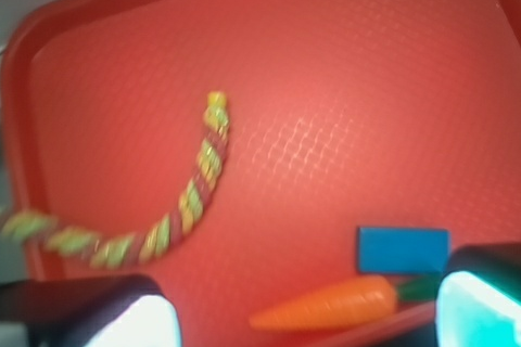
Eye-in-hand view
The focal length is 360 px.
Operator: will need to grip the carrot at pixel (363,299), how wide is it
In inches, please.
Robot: Somewhere near 0.9 in.
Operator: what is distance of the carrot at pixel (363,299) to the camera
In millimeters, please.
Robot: Maybe 224 mm.
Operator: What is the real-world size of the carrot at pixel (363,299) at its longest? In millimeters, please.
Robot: I make the carrot at pixel (363,299) about 94 mm.
